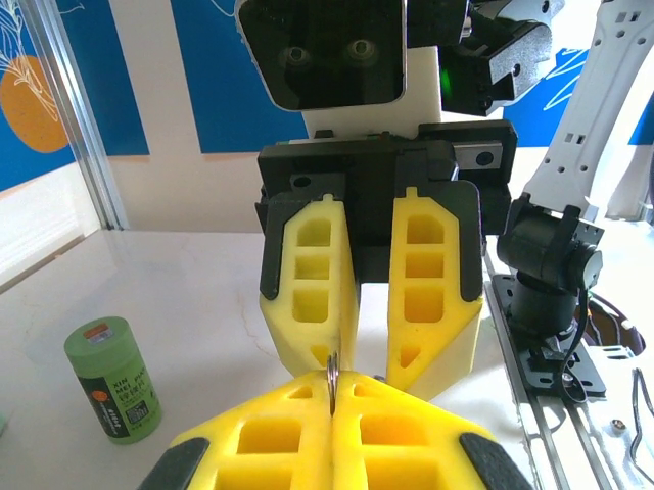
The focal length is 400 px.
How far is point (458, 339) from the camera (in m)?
0.106
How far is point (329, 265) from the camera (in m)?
0.123
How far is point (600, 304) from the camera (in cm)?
46.6
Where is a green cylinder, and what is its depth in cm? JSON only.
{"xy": [100, 349], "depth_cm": 31.5}
